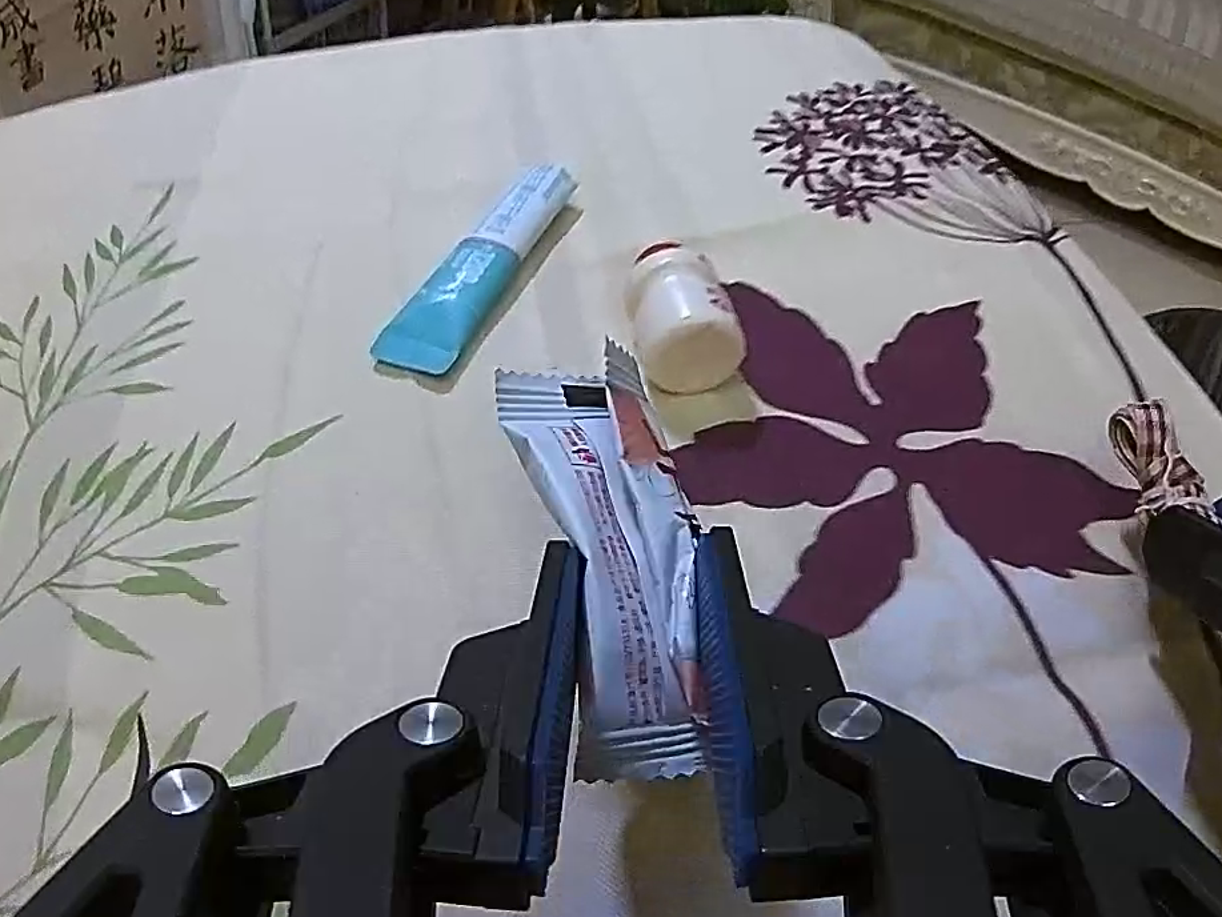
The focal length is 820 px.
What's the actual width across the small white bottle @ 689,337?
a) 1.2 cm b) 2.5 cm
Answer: b
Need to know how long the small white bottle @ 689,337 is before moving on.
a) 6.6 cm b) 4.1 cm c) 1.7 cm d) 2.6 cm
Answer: b
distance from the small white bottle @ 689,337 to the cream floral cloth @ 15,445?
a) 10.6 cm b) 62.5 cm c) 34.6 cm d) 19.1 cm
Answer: d
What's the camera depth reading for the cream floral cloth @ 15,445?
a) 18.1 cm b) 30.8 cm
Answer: a
